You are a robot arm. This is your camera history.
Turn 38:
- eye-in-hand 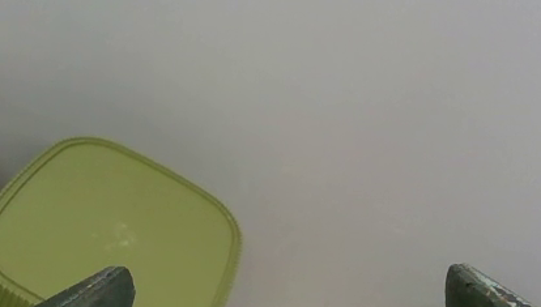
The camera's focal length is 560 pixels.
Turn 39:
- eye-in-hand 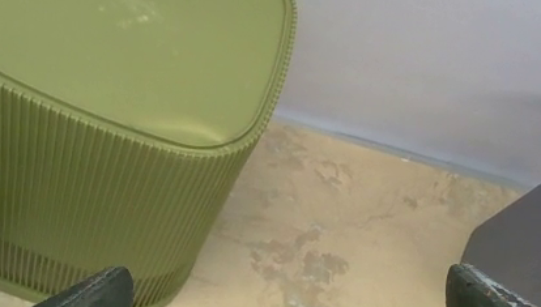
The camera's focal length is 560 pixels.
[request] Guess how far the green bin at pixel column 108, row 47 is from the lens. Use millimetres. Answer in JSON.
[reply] {"estimate_mm": 351}
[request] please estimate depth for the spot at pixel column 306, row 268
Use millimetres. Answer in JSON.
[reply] {"estimate_mm": 668}
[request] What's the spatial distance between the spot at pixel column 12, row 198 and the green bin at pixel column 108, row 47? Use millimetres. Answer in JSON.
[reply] {"estimate_mm": 139}
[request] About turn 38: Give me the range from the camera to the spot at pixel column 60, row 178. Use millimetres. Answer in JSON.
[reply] {"estimate_mm": 501}
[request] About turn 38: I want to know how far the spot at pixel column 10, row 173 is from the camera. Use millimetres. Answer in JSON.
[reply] {"estimate_mm": 698}
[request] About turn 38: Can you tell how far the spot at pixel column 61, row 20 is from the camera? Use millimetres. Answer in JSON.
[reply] {"estimate_mm": 578}
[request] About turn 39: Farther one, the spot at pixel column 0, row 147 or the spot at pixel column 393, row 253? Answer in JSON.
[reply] {"estimate": "spot at pixel column 393, row 253"}
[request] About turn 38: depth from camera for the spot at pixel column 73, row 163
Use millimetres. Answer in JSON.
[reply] {"estimate_mm": 519}
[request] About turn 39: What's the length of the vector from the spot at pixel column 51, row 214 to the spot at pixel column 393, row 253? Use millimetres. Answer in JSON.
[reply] {"estimate_mm": 453}
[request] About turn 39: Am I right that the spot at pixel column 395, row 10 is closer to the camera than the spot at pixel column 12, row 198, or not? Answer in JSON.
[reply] {"estimate": false}
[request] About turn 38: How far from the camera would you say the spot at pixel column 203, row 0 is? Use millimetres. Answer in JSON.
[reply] {"estimate_mm": 559}
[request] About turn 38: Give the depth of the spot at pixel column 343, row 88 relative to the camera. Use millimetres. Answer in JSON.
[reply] {"estimate_mm": 607}
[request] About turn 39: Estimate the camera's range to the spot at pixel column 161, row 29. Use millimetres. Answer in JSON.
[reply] {"estimate_mm": 373}
